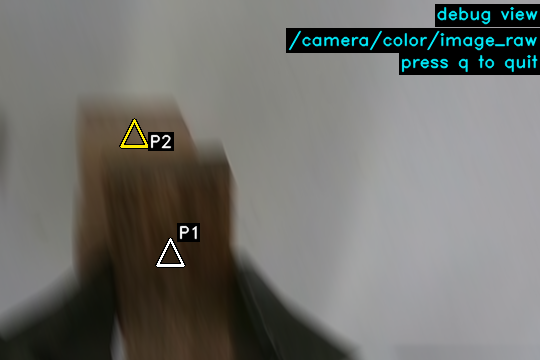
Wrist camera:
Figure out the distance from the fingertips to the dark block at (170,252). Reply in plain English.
Distance from the claw tips to the dark block at (170,252) is estimated at 15 mm.
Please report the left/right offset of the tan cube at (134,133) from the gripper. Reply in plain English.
The sideways correction needed to align the end effector with the tan cube at (134,133) is 11 mm to the left.
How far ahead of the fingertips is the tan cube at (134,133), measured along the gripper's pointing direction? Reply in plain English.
Depth-wise, along the approach, the tan cube at (134,133) lies in front of the fingers by 23 mm.
